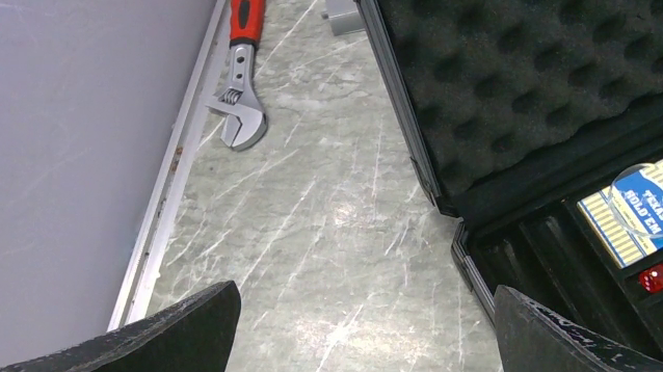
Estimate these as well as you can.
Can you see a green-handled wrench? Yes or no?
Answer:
No
The red-handled wrench seen at (244, 68) sits on which side of the fingers, left or right?
Answer:
Left
